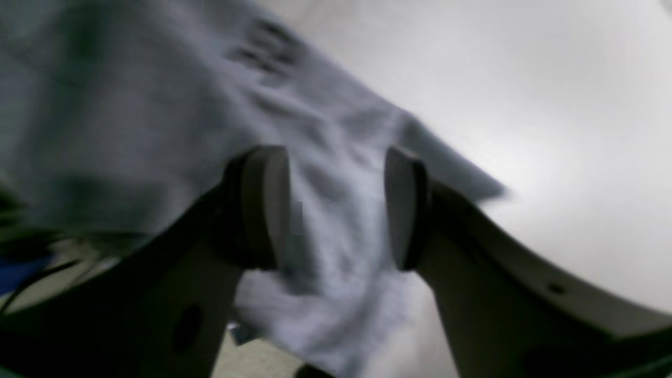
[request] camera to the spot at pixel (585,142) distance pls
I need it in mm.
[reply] approximately 285 mm
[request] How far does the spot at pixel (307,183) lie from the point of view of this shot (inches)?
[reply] approximately 8.6 in
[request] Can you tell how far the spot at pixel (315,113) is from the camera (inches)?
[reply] approximately 8.6 in
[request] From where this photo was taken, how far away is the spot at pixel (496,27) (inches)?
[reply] approximately 10.3 in
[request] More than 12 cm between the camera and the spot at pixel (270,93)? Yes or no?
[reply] yes
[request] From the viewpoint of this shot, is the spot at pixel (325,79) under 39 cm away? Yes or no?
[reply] yes
